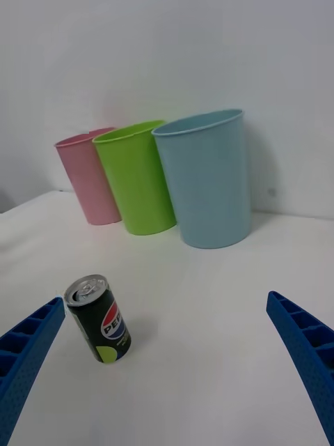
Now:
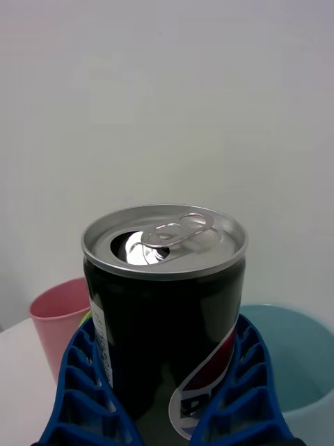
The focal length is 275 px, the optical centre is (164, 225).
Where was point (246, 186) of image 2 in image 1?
[198, 25]
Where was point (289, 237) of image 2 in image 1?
[225, 59]
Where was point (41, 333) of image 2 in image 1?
[67, 157]
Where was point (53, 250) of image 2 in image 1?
[64, 120]
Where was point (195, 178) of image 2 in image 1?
[165, 25]
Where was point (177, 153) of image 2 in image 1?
[152, 6]
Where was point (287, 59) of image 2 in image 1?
out of view
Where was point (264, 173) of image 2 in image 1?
[208, 12]
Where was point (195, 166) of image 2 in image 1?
[164, 15]
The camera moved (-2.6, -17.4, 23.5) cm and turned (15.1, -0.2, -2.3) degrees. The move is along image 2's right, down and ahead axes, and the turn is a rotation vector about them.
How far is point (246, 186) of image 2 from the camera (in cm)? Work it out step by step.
Match in image 1: (198, 25)
Lens distortion: too large to triangulate
Depth ~ 33.8 cm
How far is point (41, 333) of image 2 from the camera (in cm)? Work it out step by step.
Match in image 1: (67, 157)
Lens distortion: small
Without the rotation = (67, 157) rotated by (-15.1, 0.2, 2.3) degrees = (72, 227)
Shift in y = 227 - 333 = -106 px
Pixels from centre = 227 - 225 = 2 px
Depth = (focal length * move down - pixels from centre * move ahead) / shift = (275 * (-17.4) - 2 * 23.5) / (-106) = (-4785 - 47) / (-106) = -4832 / (-106) = 45.6 cm
